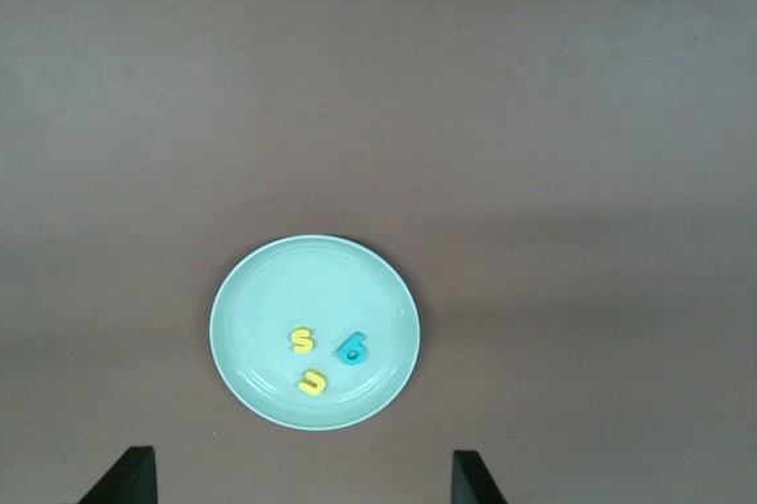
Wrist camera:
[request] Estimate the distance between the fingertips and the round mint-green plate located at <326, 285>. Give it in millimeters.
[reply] About 323 mm from the round mint-green plate located at <326, 285>.
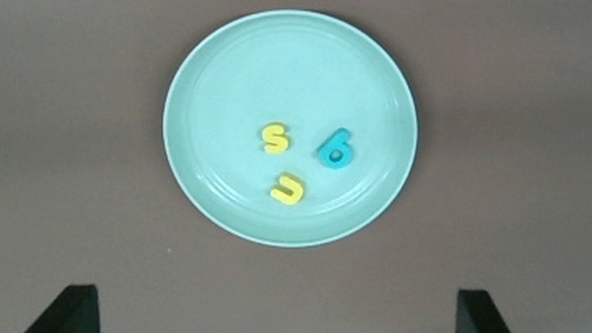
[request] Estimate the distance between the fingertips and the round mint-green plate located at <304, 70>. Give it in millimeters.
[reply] About 326 mm from the round mint-green plate located at <304, 70>.
